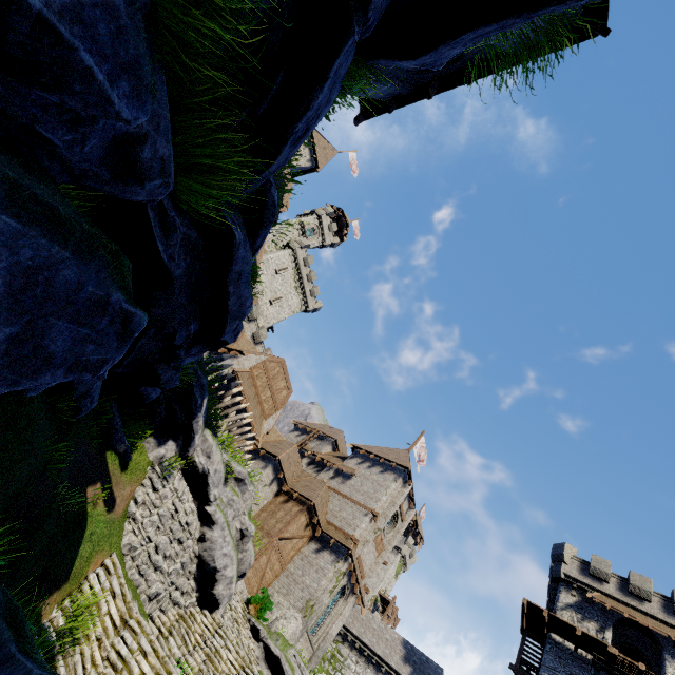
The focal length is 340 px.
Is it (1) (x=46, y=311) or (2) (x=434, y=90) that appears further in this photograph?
(2) (x=434, y=90)

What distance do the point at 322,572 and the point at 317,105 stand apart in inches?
1099

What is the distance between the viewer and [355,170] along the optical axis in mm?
41125

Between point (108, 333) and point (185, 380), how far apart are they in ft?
25.8

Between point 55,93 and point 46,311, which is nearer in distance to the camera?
point 55,93

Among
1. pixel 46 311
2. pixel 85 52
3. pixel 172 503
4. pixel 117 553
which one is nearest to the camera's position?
pixel 85 52

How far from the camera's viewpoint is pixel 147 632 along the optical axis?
30.0 feet

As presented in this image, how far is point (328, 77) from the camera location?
3.83m

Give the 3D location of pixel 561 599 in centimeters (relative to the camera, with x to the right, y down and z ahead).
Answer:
(1820, 2128, 2741)

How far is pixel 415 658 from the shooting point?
31.3 metres

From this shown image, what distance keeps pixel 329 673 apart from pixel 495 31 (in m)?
44.9

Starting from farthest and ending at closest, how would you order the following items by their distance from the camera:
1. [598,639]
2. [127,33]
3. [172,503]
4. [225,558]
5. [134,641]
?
[598,639] > [225,558] > [172,503] > [134,641] > [127,33]

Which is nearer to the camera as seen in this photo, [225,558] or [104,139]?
[104,139]

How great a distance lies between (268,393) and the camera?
25469mm

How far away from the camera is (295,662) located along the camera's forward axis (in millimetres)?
19812

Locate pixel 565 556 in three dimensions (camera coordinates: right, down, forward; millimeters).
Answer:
(19969, 19139, 29516)

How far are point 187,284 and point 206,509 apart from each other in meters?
11.0

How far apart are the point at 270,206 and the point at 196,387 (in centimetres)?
677

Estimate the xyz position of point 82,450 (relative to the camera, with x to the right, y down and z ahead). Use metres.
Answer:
(-5.80, 2.58, 7.69)

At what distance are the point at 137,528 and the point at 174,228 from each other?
10.4 m

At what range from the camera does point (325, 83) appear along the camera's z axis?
388cm

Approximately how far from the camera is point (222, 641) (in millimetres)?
13070

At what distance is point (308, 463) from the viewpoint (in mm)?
34188
